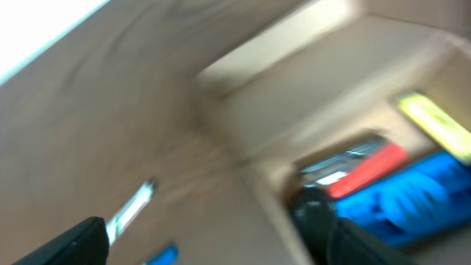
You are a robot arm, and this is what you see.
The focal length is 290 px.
Compared with the jaws, the blue case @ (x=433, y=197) is off to the right.
Measured sideways from the fingers, the position of the yellow highlighter is 8.4 inches to the right.
The distance from the camera to the yellow highlighter is 10.1 inches.
